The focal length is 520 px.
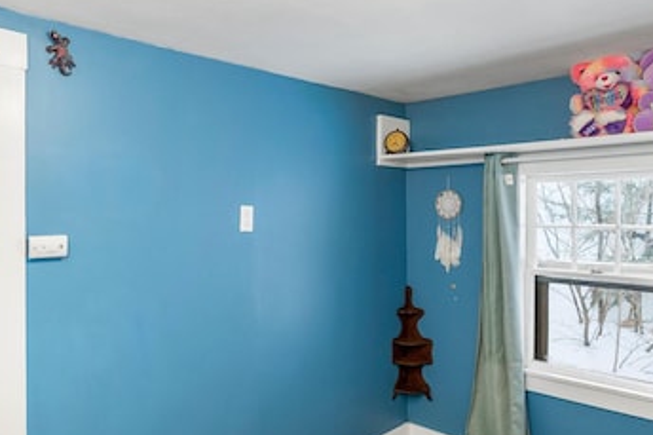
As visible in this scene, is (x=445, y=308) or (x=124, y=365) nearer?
(x=124, y=365)

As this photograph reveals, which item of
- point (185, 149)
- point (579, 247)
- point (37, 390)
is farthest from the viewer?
point (579, 247)

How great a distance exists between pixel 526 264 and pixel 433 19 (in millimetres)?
1661

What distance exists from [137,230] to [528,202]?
215 centimetres

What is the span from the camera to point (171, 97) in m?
2.17

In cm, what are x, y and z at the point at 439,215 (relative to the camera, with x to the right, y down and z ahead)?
(68, -2, 334)

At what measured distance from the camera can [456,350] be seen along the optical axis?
10.8 feet

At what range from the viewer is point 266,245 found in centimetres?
262

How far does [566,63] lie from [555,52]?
0.75 feet

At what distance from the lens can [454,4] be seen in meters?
1.81

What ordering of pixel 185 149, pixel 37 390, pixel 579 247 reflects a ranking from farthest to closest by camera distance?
pixel 579 247, pixel 185 149, pixel 37 390

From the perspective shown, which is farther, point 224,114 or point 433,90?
point 433,90

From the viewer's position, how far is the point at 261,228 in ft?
8.49

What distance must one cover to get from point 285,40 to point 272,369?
5.27ft

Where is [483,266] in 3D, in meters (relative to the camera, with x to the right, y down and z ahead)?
(0.88, 0.27, 3.11)

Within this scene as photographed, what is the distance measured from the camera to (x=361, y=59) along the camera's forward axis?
2445mm

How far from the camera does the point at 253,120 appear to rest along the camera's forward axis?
8.25 feet

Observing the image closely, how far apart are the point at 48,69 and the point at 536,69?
89.3 inches

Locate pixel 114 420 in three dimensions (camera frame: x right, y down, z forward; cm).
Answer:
(-85, 81, 203)

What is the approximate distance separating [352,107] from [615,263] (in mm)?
1593

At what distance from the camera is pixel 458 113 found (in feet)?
10.7

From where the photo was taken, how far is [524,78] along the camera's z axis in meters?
2.90

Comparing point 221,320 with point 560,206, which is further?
point 560,206
